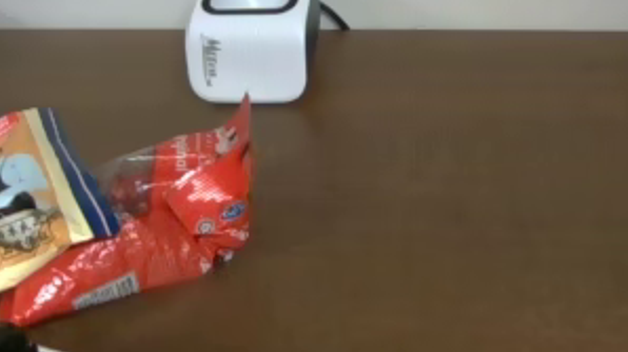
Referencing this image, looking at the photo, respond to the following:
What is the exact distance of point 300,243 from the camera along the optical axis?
384 mm

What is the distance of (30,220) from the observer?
325 mm

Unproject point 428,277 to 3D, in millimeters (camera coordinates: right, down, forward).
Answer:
(59, 51, 353)

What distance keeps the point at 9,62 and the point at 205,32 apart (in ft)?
0.778

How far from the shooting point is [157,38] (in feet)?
2.144

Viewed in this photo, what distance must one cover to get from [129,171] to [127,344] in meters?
0.096

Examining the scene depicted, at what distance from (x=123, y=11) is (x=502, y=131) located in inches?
15.91

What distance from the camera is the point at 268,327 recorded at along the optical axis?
0.336m

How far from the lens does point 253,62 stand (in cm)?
50.1

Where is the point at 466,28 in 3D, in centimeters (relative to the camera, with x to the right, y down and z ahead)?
(14.1, -13.6, 61.4)

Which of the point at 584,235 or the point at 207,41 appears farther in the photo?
the point at 207,41

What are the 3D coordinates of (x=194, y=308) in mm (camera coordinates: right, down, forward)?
(-58, 65, 350)

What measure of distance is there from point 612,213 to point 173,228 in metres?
0.240

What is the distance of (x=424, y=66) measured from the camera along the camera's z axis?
1.831 ft

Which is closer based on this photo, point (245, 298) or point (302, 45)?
point (245, 298)

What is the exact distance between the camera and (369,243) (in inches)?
14.88

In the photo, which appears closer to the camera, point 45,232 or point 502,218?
point 45,232

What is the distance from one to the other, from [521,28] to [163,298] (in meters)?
0.410

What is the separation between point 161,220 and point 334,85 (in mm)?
232

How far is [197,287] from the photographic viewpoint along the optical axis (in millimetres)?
363

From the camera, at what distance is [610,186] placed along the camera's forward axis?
1.316 ft

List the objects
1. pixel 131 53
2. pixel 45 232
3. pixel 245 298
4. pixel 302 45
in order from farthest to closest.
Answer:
pixel 131 53 > pixel 302 45 > pixel 245 298 > pixel 45 232

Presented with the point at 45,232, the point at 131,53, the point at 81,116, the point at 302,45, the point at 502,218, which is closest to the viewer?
the point at 45,232
